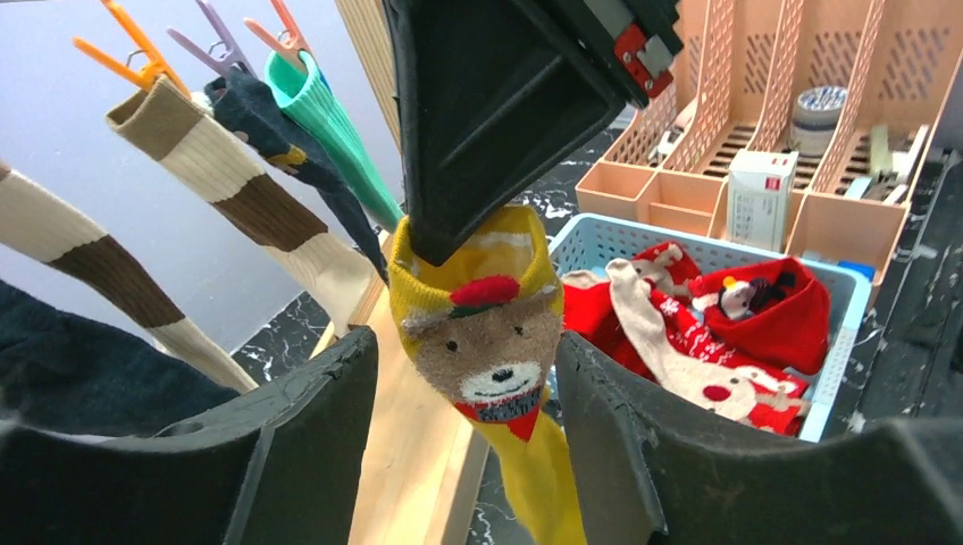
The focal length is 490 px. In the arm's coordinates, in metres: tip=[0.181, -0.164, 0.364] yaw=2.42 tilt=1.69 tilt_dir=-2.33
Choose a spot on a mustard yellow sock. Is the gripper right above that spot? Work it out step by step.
Mustard yellow sock: pixel (476, 307)
Spot straight below the gripper: (485, 380)
Offset right in the image ~ 0.005 m
Offset up in the image ~ 0.007 m
Image right, in the arm's axes = (cos(yaw), sin(yaw)) = (cos(2.42), sin(2.42)) = (-0.751, 0.661)
Image up, in the arm's axes = (-sin(yaw), cos(yaw)) = (-0.661, -0.751)
Move = offset right * image right + offset up * image up = 0.005 * (-0.751, 0.661) + 0.007 * (-0.661, -0.751) = (-0.008, -0.002) m
Target = tip + move = (0.181, -0.164) + (-0.008, -0.002) = (0.173, -0.166) m
Distance to move = sqrt((-0.008)**2 + (-0.002)**2) = 0.008 m
Lined up (within 0.02 m)? 0.008 < 0.02, so yes
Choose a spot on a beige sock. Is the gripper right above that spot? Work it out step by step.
Beige sock: pixel (158, 119)
Spot straight below the gripper: (485, 380)
Offset right in the image ~ -0.170 m
Offset up in the image ~ 0.162 m
Image right, in the arm's axes = (cos(yaw), sin(yaw)) = (cos(2.42), sin(2.42)) = (-0.751, 0.661)
Image up, in the arm's axes = (-sin(yaw), cos(yaw)) = (-0.661, -0.751)
Move = offset right * image right + offset up * image up = -0.170 * (-0.751, 0.661) + 0.162 * (-0.661, -0.751) = (0.021, -0.234) m
Target = tip + move = (0.181, -0.164) + (0.021, -0.234) = (0.202, -0.398) m
Distance to move = sqrt(0.021**2 + (-0.234)**2) = 0.235 m
Lined up (within 0.02 m)? 0.235 >= 0.02, so no
